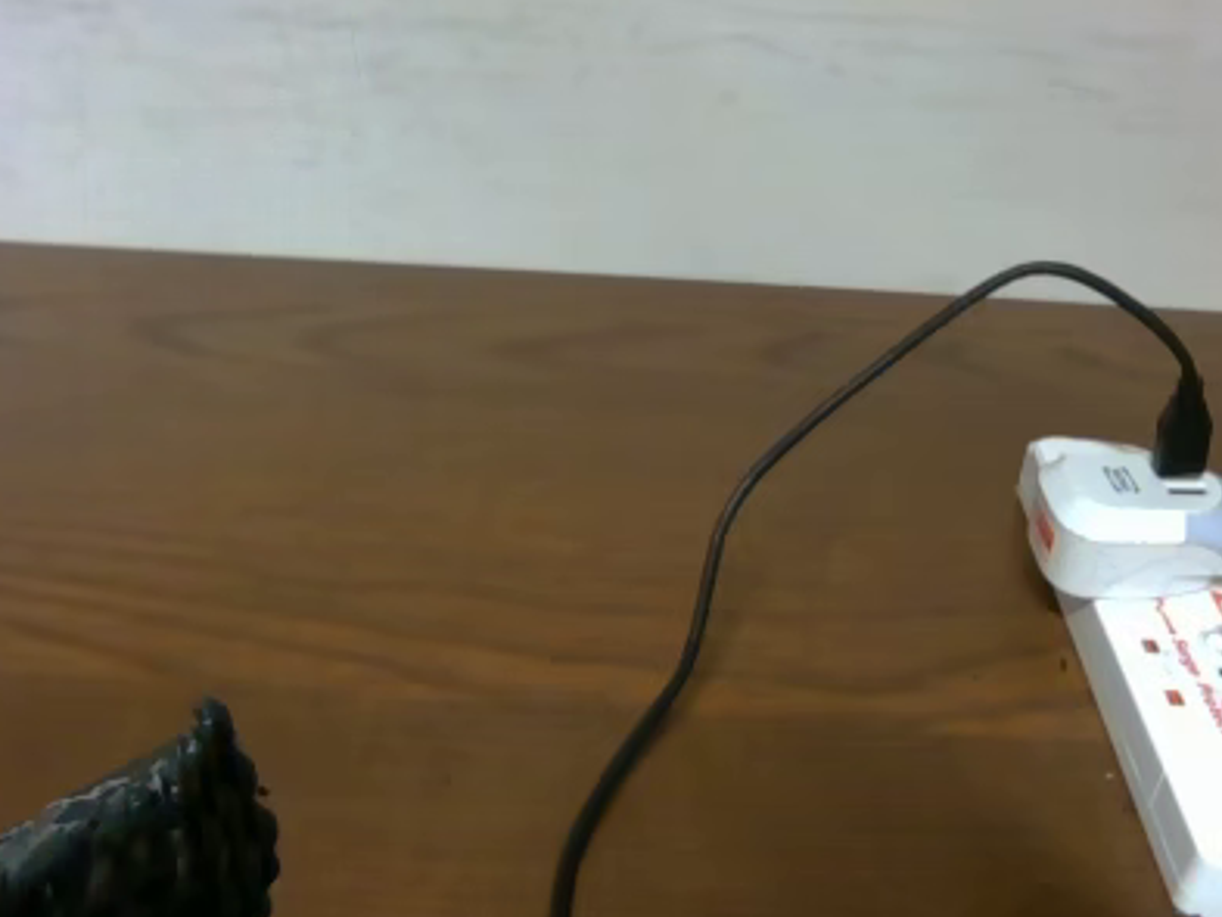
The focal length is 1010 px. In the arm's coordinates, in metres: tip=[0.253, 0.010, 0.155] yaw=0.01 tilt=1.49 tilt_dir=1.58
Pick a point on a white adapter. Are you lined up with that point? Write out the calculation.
White adapter: at (1108, 498)
Going straight down, the gripper lands: below the picture
Error right in the picture ≈ 0.126 m
Error up in the picture ≈ 0.222 m
Picture right, in the arm's axes = (cos(yaw), sin(yaw)) = (cos(0.01), sin(0.01)) = (1.000, 0.010)
Picture up, in the arm's axes = (-sin(yaw), cos(yaw)) = (-0.010, 1.000)
Move = error right × picture right + error up × picture up = 0.126 × (1.000, 0.010) + 0.222 × (-0.010, 1.000) = (0.124, 0.223) m
Target = tip + move = (0.253, 0.010) + (0.124, 0.223) = (0.377, 0.233) m
Length of the move = √(0.124² + 0.223²) = 0.255 m
Lined up (within 0.02 m)? 0.255 ≥ 0.02, so no
